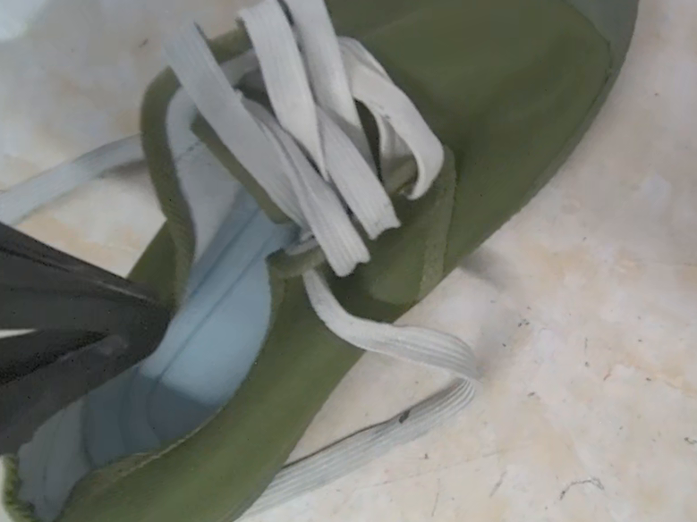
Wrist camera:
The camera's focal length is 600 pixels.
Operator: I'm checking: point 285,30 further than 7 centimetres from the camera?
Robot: yep
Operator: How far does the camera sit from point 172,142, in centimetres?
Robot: 17.6 centimetres
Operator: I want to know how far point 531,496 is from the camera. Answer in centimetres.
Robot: 21.3 centimetres
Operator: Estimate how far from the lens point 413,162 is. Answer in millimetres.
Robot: 168 millimetres
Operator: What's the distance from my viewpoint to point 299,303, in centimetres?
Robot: 17.9 centimetres
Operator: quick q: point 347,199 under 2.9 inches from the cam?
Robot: nope
